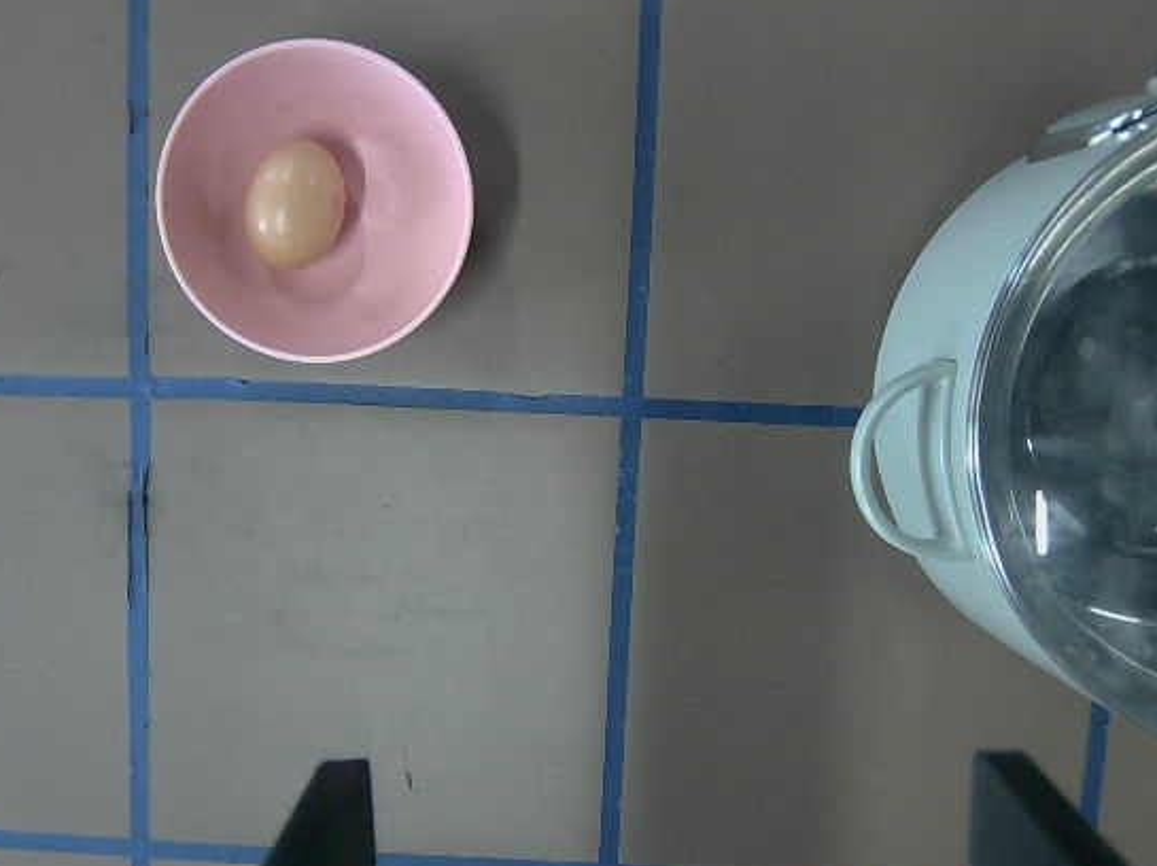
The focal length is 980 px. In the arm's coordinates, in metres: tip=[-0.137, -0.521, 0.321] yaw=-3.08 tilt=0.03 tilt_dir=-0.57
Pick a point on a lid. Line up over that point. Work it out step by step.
Lid: pixel (1117, 385)
Where the gripper would land: (629, 485)
Offset right in the image ≈ 0.210 m
Offset up in the image ≈ 0.050 m
Image right, in the arm's axes = (cos(yaw), sin(yaw)) = (cos(-3.08), sin(-3.08)) = (-0.998, -0.062)
Image up, in the arm's axes = (-sin(yaw), cos(yaw)) = (0.062, -0.998)
Move = offset right * image right + offset up * image up = 0.210 * (-0.998, -0.062) + 0.050 * (0.062, -0.998) = (-0.206, -0.063) m
Target = tip + move = (-0.137, -0.521) + (-0.206, -0.063) = (-0.343, -0.584) m
Distance to move = sqrt((-0.206)^2 + (-0.063)^2) = 0.215 m
Already lined up (within 0.02 m)? 0.215 >= 0.02, so no
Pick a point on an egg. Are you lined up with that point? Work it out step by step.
Egg: pixel (296, 194)
Where the gripper would land: (629, 485)
Offset right in the image ≈ -0.148 m
Offset up in the image ≈ 0.136 m
Image right, in the arm's axes = (cos(yaw), sin(yaw)) = (cos(-3.08), sin(-3.08)) = (-0.998, -0.062)
Image up, in the arm's axes = (-sin(yaw), cos(yaw)) = (0.062, -0.998)
Move = offset right * image right + offset up * image up = -0.148 * (-0.998, -0.062) + 0.136 * (0.062, -0.998) = (0.156, -0.127) m
Target = tip + move = (-0.137, -0.521) + (0.156, -0.127) = (0.019, -0.648) m
Distance to move = sqrt(0.156^2 + (-0.127)^2) = 0.201 m
Lined up (within 0.02 m)? 0.201 >= 0.02, so no
